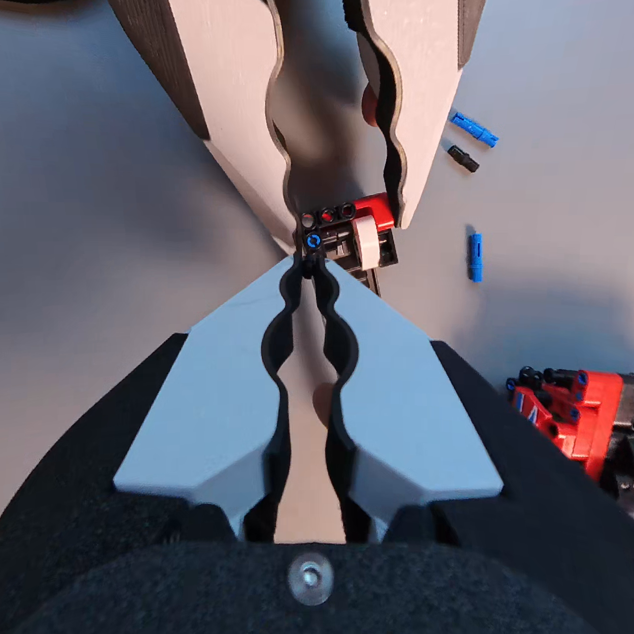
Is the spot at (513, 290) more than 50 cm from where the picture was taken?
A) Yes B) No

B

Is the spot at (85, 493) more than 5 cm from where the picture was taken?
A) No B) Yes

B

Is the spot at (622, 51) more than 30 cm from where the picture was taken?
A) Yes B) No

B

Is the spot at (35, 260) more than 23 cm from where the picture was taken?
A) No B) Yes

A

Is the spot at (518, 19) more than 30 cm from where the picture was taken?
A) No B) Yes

A

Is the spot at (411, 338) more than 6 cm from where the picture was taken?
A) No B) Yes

B

